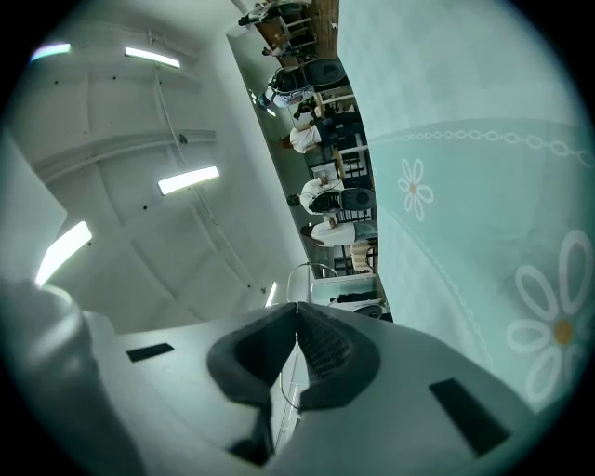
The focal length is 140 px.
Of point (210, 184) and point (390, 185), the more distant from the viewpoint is point (210, 184).
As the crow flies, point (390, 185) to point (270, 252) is 4.47 meters.
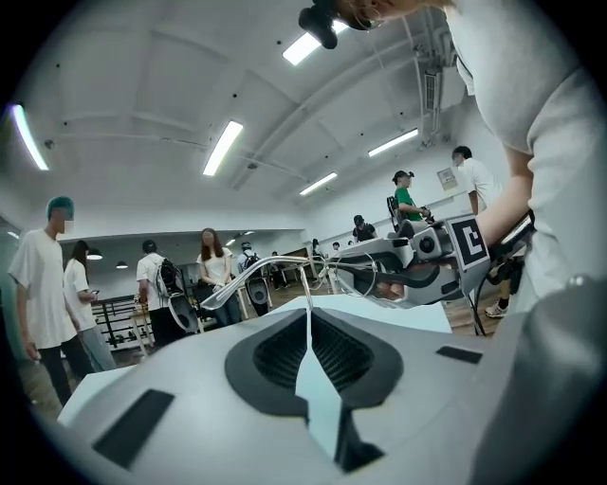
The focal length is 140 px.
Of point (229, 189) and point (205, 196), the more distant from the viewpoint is point (229, 189).
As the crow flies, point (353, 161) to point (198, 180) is 4.48 meters.
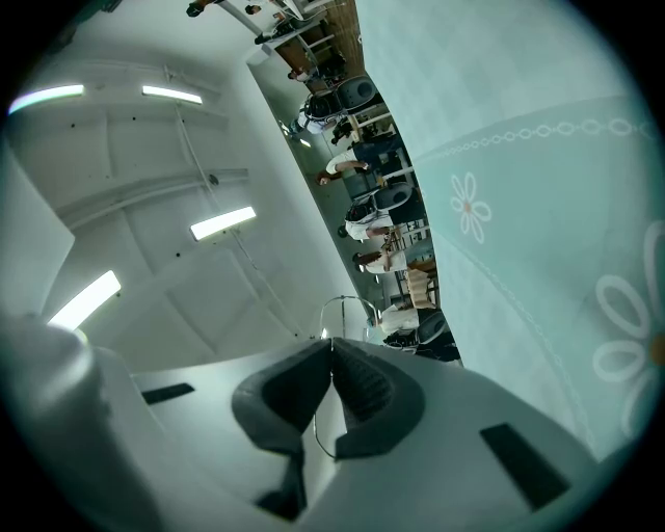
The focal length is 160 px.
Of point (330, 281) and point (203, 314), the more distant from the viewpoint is point (330, 281).
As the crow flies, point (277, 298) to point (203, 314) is 1.31 meters.
